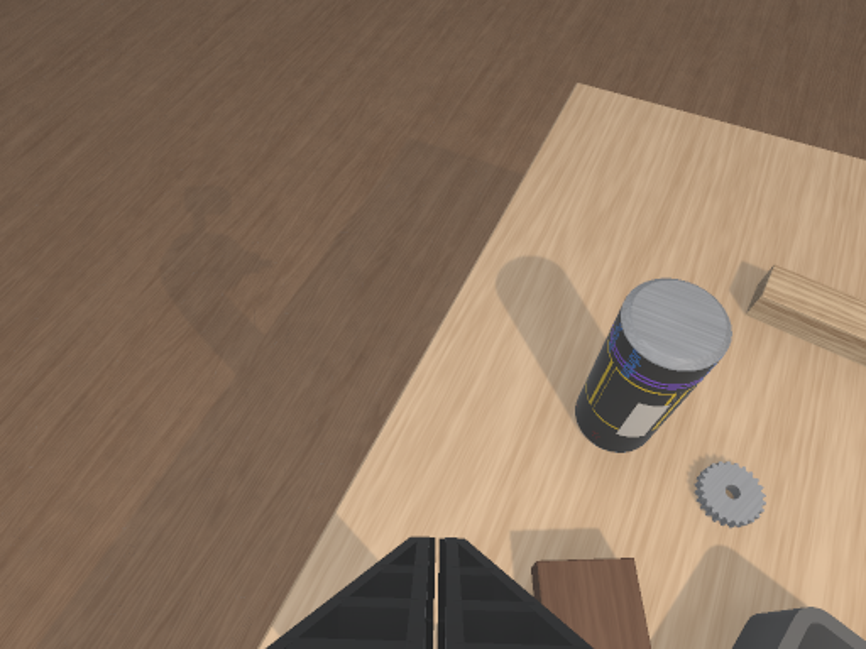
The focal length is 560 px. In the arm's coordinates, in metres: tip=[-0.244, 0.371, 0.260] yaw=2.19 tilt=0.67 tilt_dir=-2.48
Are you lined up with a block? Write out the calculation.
Block: pixel (594, 600)
Where the gripper would land if lowered vertically: (449, 617)
Error right in the picture ~ 0.079 m
Error up in the picture ~ 0.009 m
Picture right, in the arm's axes = (cos(yaw), sin(yaw)) = (cos(2.19), sin(2.19)) = (-0.580, 0.814)
Picture up, in the arm's axes = (-sin(yaw), cos(yaw)) = (-0.814, -0.580)
Move = error right * picture right + error up * picture up = 0.079 * (-0.580, 0.814) + 0.009 * (-0.814, -0.580) = (-0.053, 0.059) m
New position = tip + move = (-0.244, 0.371) + (-0.053, 0.059) = (-0.297, 0.430) m
Length of the move = sqrt((-0.053)**2 + 0.059**2) = 0.079 m
Lined up (within 0.02 m)? 0.079 >= 0.02, so no
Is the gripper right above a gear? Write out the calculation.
Gear: pixel (739, 489)
Where the gripper would land if lowered vertically: (449, 617)
Error right in the picture ~ 0.181 m
Error up in the picture ~ 0.075 m
Picture right, in the arm's axes = (cos(yaw), sin(yaw)) = (cos(2.19), sin(2.19)) = (-0.580, 0.814)
Picture up, in the arm's axes = (-sin(yaw), cos(yaw)) = (-0.814, -0.580)
Move = error right * picture right + error up * picture up = 0.181 * (-0.580, 0.814) + 0.075 * (-0.814, -0.580) = (-0.166, 0.104) m
New position = tip + move = (-0.244, 0.371) + (-0.166, 0.104) = (-0.410, 0.475) m
Length of the move = sqrt((-0.166)**2 + 0.104**2) = 0.196 m
Lined up (within 0.02 m)? 0.196 >= 0.02, so no
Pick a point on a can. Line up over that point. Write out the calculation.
Can: pixel (652, 362)
Where the gripper would land if lowered vertically: (449, 617)
Error right in the picture ~ 0.097 m
Error up in the picture ~ 0.104 m
Picture right, in the arm's axes = (cos(yaw), sin(yaw)) = (cos(2.19), sin(2.19)) = (-0.580, 0.814)
Picture up, in the arm's axes = (-sin(yaw), cos(yaw)) = (-0.814, -0.580)
Move = error right * picture right + error up * picture up = 0.097 * (-0.580, 0.814) + 0.104 * (-0.814, -0.580) = (-0.141, 0.019) m
New position = tip + move = (-0.244, 0.371) + (-0.141, 0.019) = (-0.385, 0.390) m
Length of the move = sqrt((-0.141)**2 + 0.019**2) = 0.142 m
Already lined up (within 0.02 m)? 0.142 >= 0.02, so no
